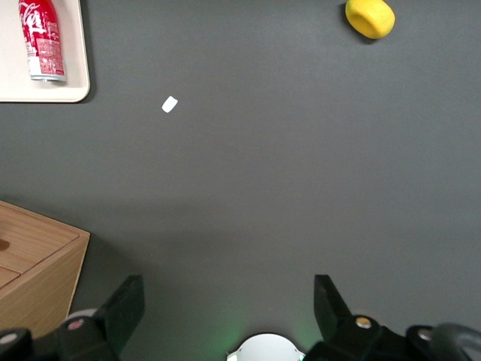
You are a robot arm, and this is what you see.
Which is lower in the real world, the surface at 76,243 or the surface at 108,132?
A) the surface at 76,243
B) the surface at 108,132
B) the surface at 108,132
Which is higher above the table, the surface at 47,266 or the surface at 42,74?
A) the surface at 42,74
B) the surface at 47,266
B) the surface at 47,266
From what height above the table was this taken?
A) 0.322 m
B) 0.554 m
B) 0.554 m
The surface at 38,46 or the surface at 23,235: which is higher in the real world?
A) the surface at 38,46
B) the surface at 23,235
B) the surface at 23,235
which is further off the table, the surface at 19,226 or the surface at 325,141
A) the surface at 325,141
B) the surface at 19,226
B) the surface at 19,226
